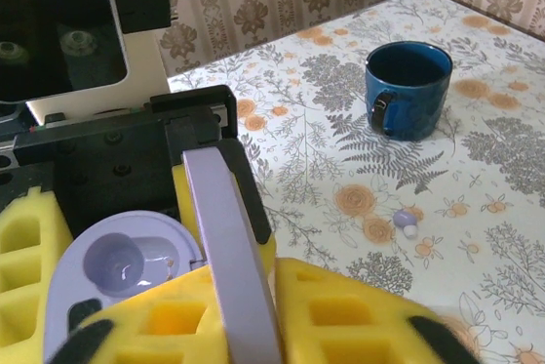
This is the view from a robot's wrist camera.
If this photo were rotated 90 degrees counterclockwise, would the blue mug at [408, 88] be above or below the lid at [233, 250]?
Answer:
above
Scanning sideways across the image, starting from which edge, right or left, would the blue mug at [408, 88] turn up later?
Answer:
left
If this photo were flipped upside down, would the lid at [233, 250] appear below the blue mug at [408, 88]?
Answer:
no
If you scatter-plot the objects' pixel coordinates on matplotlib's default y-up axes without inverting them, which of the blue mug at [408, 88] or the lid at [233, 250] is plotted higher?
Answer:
the lid
